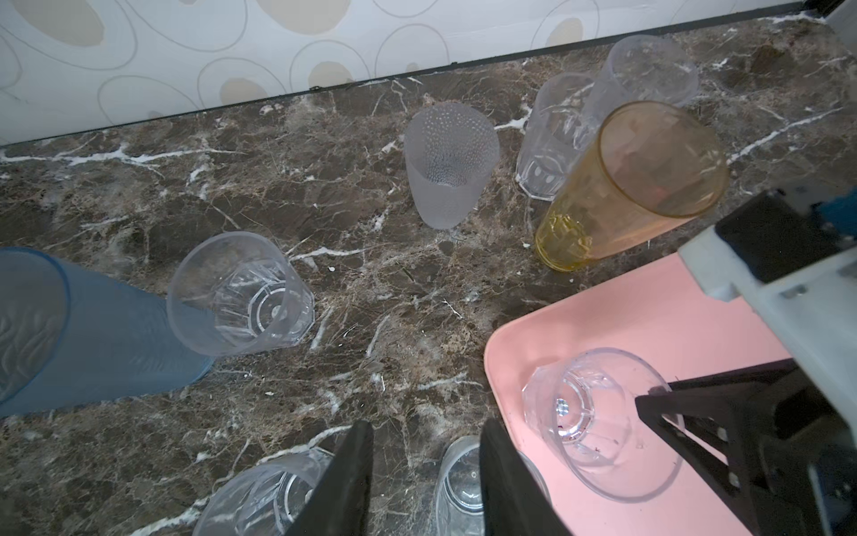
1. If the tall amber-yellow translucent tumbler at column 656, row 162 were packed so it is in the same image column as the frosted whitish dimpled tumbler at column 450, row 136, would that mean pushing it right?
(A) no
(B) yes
(A)
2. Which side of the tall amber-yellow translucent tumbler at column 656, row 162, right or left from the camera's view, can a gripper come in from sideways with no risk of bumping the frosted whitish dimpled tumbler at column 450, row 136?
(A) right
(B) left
(A)
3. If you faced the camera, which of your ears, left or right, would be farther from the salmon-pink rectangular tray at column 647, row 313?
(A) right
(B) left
(A)
